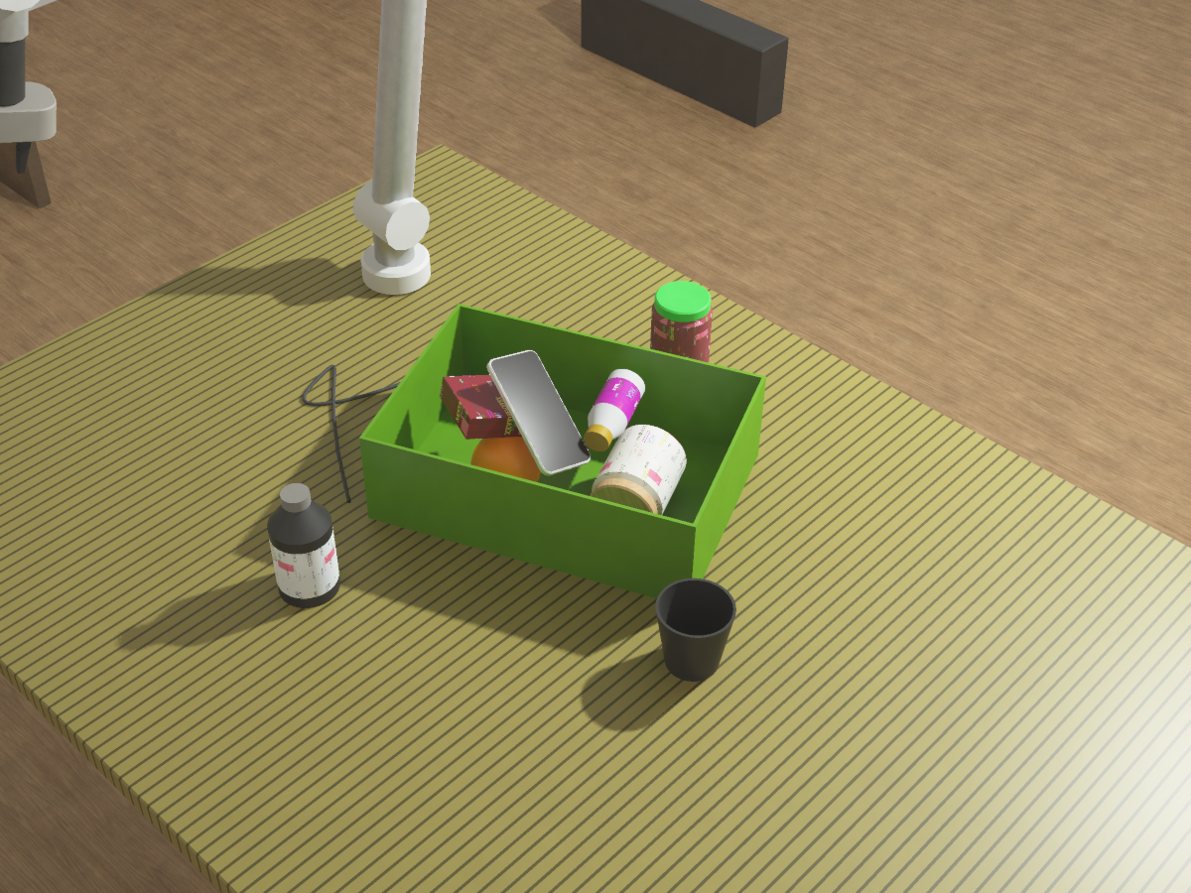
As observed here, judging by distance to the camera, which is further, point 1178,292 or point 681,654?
point 1178,292

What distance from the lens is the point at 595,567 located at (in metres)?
1.713

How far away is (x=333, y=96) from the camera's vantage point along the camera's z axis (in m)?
4.249

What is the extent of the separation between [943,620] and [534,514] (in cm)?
44.7

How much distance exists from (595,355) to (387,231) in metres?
0.355

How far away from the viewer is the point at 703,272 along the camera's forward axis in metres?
3.666

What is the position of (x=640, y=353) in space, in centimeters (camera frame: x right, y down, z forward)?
(5.2, -10.7, 184.3)

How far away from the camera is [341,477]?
1.842 m

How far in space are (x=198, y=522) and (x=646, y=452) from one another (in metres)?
0.509

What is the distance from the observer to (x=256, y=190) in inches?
153.75

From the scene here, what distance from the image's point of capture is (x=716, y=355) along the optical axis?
202.4 centimetres

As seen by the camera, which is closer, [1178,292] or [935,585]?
[935,585]

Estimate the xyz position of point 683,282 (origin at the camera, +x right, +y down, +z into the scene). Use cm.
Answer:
(10.7, -20.1, 195.5)

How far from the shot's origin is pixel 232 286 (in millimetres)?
2125

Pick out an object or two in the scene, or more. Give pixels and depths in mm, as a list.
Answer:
- bottle (303, 549): 1637 mm

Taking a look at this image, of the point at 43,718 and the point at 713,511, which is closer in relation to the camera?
the point at 713,511

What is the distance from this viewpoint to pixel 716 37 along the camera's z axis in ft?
13.407

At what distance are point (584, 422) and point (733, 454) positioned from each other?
25.5cm
